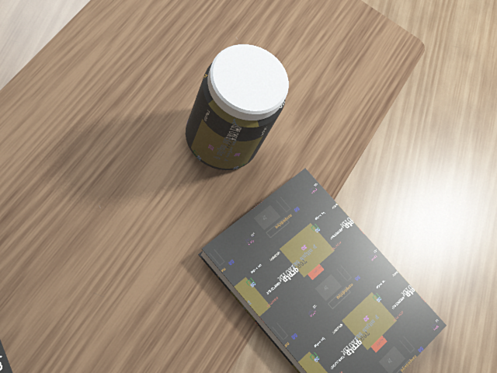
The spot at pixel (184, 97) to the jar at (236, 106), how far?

139mm

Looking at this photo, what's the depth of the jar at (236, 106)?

595mm

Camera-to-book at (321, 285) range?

657mm

